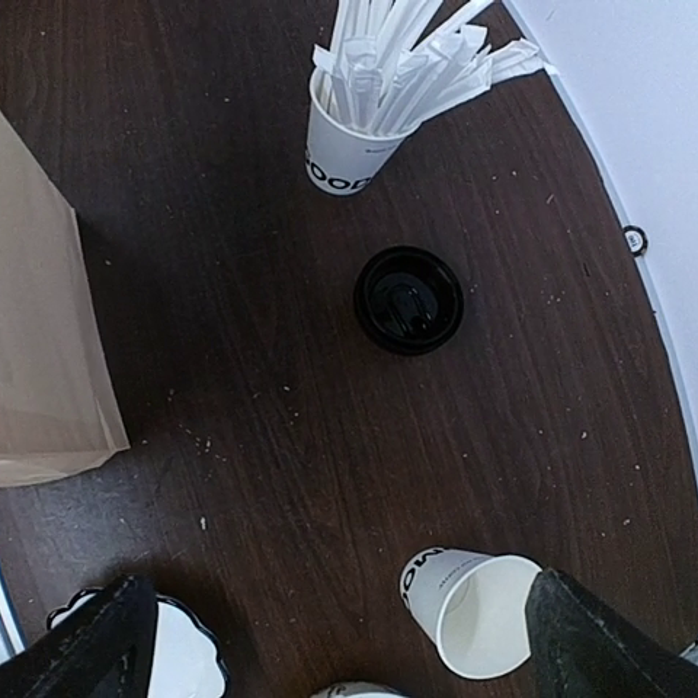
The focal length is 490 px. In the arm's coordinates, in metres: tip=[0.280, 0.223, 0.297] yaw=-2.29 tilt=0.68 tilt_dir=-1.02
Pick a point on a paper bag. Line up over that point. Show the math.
Paper bag: at (9, 311)
Going straight down, the gripper lands at: (255, 503)
Offset right in the image ~ -0.125 m
Offset up in the image ~ 0.093 m
Image right, in the arm's axes = (cos(yaw), sin(yaw)) = (cos(-2.29), sin(-2.29)) = (-0.659, -0.752)
Image up, in the arm's axes = (-sin(yaw), cos(yaw)) = (0.752, -0.659)
Move = offset right * image right + offset up * image up = -0.125 * (-0.659, -0.752) + 0.093 * (0.752, -0.659) = (0.152, 0.033) m
Goal = tip + move = (0.280, 0.223) + (0.152, 0.033) = (0.432, 0.256) m
Distance to move = sqrt(0.152**2 + 0.033**2) = 0.156 m
Already lined up (within 0.02 m)? 0.156 >= 0.02, so no
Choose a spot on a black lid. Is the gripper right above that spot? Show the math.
Black lid: at (409, 297)
Going straight down, the gripper lands at: (255, 503)
Offset right in the image ~ 0.123 m
Offset up in the image ~ 0.165 m
Image right, in the arm's axes = (cos(yaw), sin(yaw)) = (cos(-2.29), sin(-2.29)) = (-0.659, -0.752)
Image up, in the arm's axes = (-sin(yaw), cos(yaw)) = (0.752, -0.659)
Move = offset right * image right + offset up * image up = 0.123 * (-0.659, -0.752) + 0.165 * (0.752, -0.659) = (0.043, -0.201) m
Goal = tip + move = (0.280, 0.223) + (0.043, -0.201) = (0.323, 0.022) m
Distance to move = sqrt(0.043**2 + (-0.201)**2) = 0.206 m
Lined up (within 0.02 m)? 0.206 >= 0.02, so no
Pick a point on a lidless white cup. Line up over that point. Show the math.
Lidless white cup: at (464, 596)
Going straight down, the gripper lands at: (255, 503)
Offset right in the image ~ 0.120 m
Offset up in the image ~ -0.058 m
Image right, in the arm's axes = (cos(yaw), sin(yaw)) = (cos(-2.29), sin(-2.29)) = (-0.659, -0.752)
Image up, in the arm's axes = (-sin(yaw), cos(yaw)) = (0.752, -0.659)
Move = offset right * image right + offset up * image up = 0.120 * (-0.659, -0.752) + (-0.058) * (0.752, -0.659) = (-0.123, -0.052) m
Goal = tip + move = (0.280, 0.223) + (-0.123, -0.052) = (0.157, 0.171) m
Distance to move = sqrt((-0.123)**2 + (-0.052)**2) = 0.134 m
Already lined up (within 0.02 m)? 0.134 >= 0.02, so no
